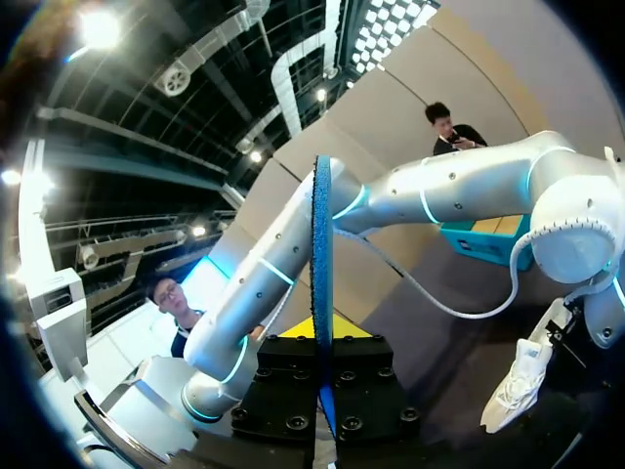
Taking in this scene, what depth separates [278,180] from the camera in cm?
164.8

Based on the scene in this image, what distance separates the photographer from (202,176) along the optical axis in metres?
4.98

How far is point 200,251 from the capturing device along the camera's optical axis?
5.84 meters

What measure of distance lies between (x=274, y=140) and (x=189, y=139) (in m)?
2.61

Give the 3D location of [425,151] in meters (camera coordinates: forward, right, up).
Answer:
(1.674, 0.943, 0.843)

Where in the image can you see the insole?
[321,245]

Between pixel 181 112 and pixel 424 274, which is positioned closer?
pixel 424 274

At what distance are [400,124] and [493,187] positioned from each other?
73.23 inches

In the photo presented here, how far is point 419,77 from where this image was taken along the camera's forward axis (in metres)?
1.36

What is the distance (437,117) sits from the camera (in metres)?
1.19

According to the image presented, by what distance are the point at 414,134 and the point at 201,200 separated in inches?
247.58

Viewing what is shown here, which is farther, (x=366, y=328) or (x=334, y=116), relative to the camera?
(x=334, y=116)

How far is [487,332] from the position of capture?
1.227 ft

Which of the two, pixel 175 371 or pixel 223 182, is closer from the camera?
pixel 175 371

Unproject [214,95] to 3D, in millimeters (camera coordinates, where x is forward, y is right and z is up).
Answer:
(3257, -2521, 3262)

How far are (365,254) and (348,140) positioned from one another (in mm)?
1056

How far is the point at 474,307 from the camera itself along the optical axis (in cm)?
47.9

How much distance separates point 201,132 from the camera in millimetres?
3893
